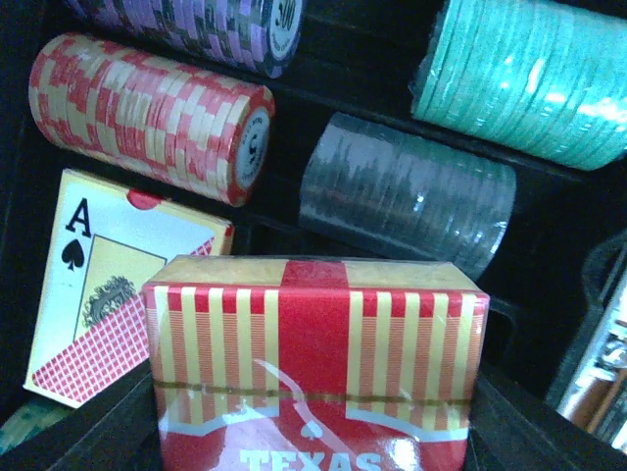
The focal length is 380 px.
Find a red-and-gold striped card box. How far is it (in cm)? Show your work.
Location: (297, 365)
Edge pixels: (151, 364), (478, 364)
Size in the image = 478 - 151 = 327 px
Physical size: about 6.1 cm
Depth = focal length * physical size / size in the image = 380 * 6.1 / 327 = 7.1 cm
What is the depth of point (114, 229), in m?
0.138
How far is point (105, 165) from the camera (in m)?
0.140
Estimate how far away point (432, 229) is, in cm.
10.5
